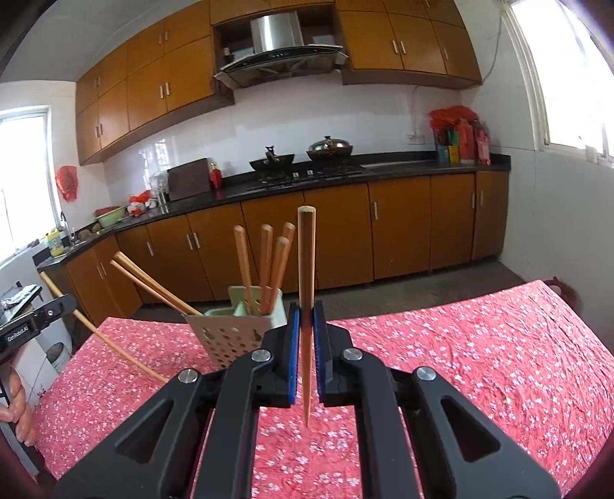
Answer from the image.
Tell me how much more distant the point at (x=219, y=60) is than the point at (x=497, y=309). The point at (x=219, y=60) is farther by 0.87 metres.
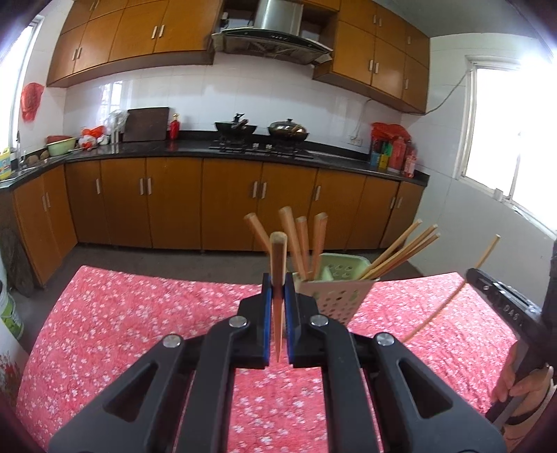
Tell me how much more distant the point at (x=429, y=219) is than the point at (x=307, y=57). The point at (x=429, y=219) is farther by 0.34 metres.
